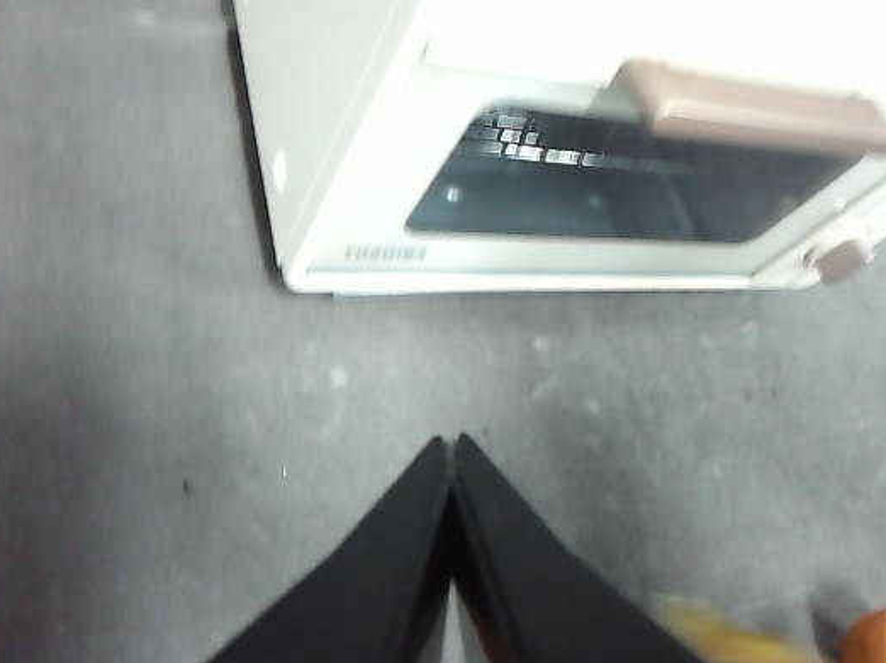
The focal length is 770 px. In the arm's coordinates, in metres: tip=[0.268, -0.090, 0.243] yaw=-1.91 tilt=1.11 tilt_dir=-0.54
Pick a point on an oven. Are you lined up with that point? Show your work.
Oven: pixel (336, 85)
Spot straight below the gripper: below the picture
Error right in the picture ~ -0.018 m
Error up in the picture ~ 0.182 m
Picture right, in the arm's axes = (cos(yaw), sin(yaw)) = (cos(-1.91), sin(-1.91)) = (-0.333, -0.943)
Picture up, in the arm's axes = (-sin(yaw), cos(yaw)) = (0.943, -0.333)
Move = error right * picture right + error up * picture up = -0.018 * (-0.333, -0.943) + 0.182 * (0.943, -0.333) = (0.178, -0.044) m
Goal = tip + move = (0.268, -0.090) + (0.178, -0.044) = (0.446, -0.134) m
Length of the move = sqrt(0.178**2 + (-0.044)**2) = 0.183 m
Lined up (within 0.02 m)? 0.183 >= 0.02, so no
